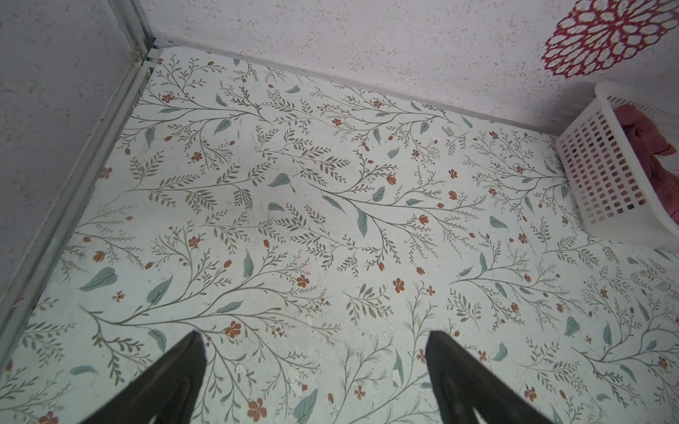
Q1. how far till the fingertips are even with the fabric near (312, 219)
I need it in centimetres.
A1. That'd be 22.4 cm.

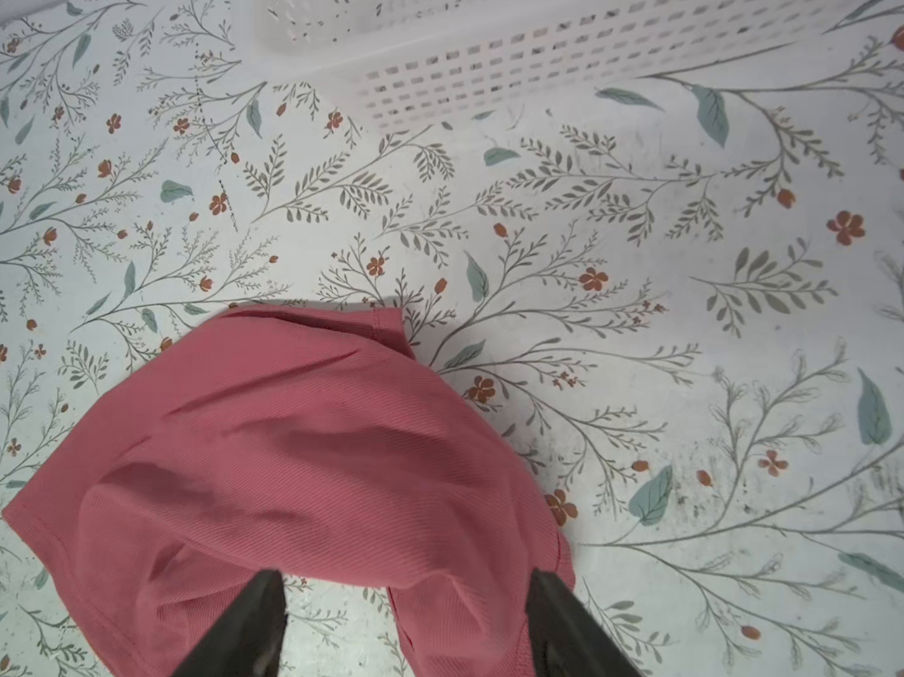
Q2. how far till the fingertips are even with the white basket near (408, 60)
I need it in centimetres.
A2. That'd be 16.6 cm.

